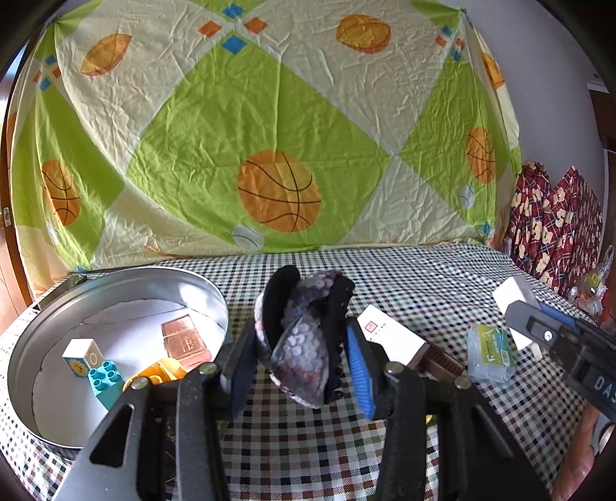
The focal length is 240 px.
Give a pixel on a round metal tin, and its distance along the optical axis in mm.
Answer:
(126, 281), 260 mm

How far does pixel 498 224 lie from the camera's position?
1.751 ft

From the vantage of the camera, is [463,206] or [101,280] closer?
[101,280]

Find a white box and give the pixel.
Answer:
(389, 335)

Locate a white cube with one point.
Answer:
(81, 354)

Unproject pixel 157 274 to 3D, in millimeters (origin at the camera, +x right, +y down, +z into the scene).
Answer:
(-185, 13, 263)

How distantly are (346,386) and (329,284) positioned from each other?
0.125 m

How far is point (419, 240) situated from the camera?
51.6cm

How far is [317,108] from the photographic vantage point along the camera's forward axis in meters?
0.362

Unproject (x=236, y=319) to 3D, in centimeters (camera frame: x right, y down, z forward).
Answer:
(-8.0, 7.0, 28.2)

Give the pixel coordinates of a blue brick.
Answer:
[106, 379]

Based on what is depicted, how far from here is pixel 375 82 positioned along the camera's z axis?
0.354 m

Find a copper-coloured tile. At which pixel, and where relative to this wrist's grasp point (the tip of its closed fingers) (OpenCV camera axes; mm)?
[184, 339], offset (-117, 41, 78)

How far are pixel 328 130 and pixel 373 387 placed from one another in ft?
1.395

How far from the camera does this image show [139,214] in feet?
1.271

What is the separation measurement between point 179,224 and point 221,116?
0.725 feet

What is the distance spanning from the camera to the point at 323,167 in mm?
410

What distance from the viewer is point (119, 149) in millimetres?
312

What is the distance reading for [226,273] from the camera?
0.402 m

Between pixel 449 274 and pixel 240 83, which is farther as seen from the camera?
pixel 449 274

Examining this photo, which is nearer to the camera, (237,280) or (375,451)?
(375,451)

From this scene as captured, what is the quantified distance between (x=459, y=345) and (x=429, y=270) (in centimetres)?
21.5
